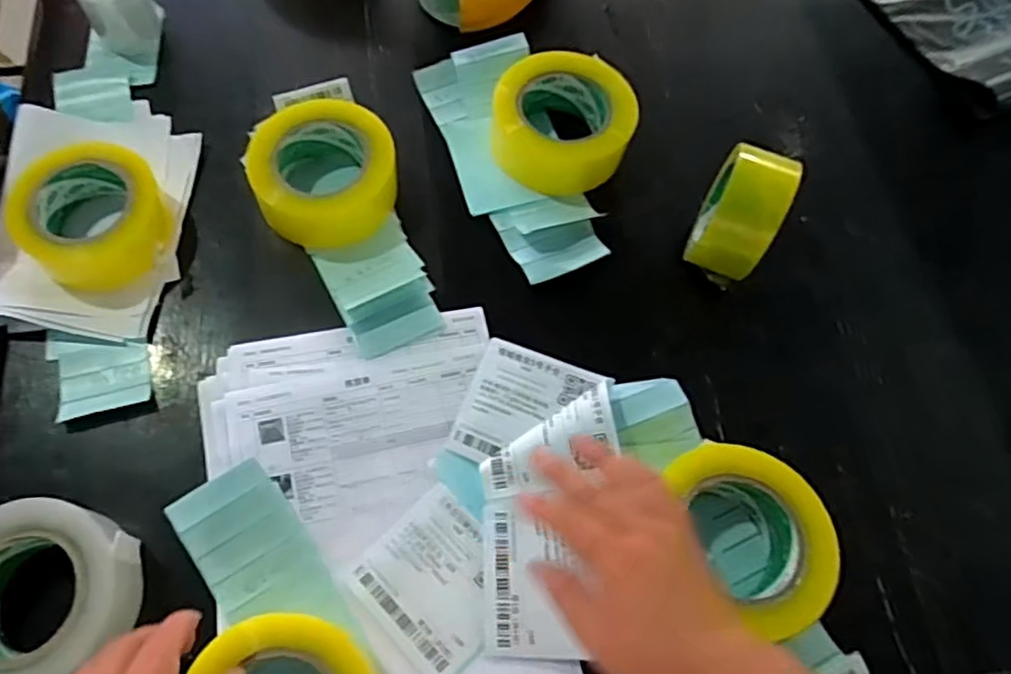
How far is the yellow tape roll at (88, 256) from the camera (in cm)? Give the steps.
Opposite edges: (2, 219), (174, 220)
Actual size ≈ 14.3 cm
Size in pixels = √((174 − 2)² + (220 − 219)²) = 172 px
Focal length ≈ 670 px
Depth = focal length × actual size / size in pixels = 670 × 14.3 / 172 = 55.7 cm
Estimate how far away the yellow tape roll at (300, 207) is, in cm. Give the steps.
Opposite edges: (245, 175), (397, 175)
Actual size ≈ 13.1 cm
Size in pixels = 397 − 245 = 152 px
Depth = focal length × actual size / size in pixels = 670 × 13.1 / 152 = 57.7 cm
